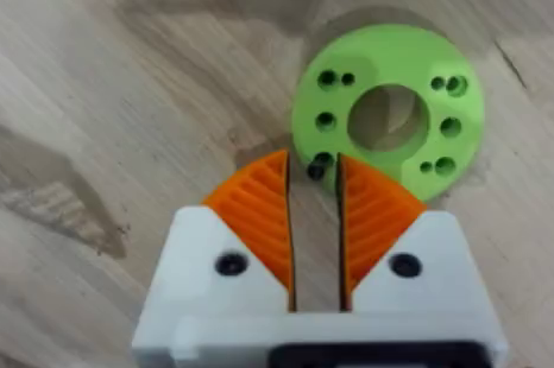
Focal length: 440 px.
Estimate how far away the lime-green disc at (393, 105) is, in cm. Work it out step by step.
Physical size ≈ 8.7 cm
Endpoints: (302, 77), (481, 132)
Size in pixels = √((481 - 302)² + (132 - 77)²) = 187 px
Distance = focal length · physical size / size in pixels = 440 · 8.7 / 187 = 20.5 cm
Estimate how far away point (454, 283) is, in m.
0.13
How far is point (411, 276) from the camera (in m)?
0.13
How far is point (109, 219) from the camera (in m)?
0.23
